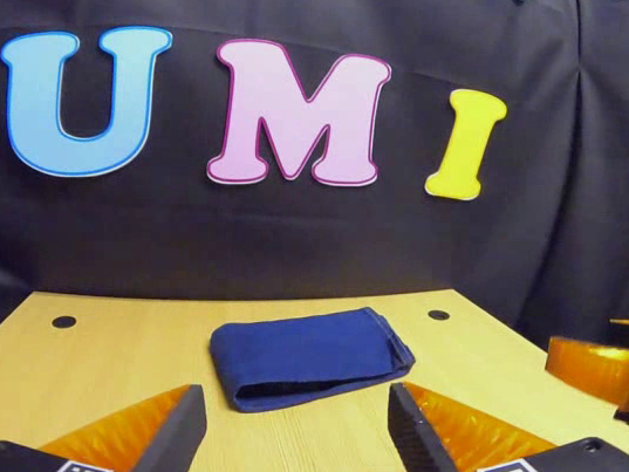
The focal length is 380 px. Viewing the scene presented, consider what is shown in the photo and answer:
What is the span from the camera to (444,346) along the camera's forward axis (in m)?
0.73

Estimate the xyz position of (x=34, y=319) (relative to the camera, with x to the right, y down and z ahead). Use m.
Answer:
(-0.607, 0.216, 0.635)

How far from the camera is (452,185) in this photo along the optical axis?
33.63 inches

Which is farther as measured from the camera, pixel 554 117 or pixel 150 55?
pixel 554 117

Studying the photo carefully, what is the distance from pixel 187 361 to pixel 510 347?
68.2cm

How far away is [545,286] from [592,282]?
156mm

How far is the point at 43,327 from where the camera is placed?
61.7 centimetres

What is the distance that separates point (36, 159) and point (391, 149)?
74.8 centimetres

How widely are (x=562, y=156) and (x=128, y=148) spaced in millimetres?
1138

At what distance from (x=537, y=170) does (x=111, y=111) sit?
106.4cm

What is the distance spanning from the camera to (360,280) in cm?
88.6

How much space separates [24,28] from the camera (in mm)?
462

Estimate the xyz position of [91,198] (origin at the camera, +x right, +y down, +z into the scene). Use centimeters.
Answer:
(-44.3, -8.1, 65.1)

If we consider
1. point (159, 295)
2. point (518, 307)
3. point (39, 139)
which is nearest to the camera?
point (39, 139)

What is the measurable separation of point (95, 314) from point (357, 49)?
0.85 meters

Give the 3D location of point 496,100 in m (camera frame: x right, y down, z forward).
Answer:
(0.461, -0.380, 0.806)

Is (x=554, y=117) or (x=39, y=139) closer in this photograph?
(x=39, y=139)

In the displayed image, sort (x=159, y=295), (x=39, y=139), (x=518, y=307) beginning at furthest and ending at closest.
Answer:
1. (x=518, y=307)
2. (x=159, y=295)
3. (x=39, y=139)

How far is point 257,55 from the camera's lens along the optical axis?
635mm

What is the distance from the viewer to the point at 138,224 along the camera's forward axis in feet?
2.29

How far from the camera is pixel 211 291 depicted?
798 millimetres

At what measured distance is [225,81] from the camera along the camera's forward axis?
639mm

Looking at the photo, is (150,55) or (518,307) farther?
(518,307)
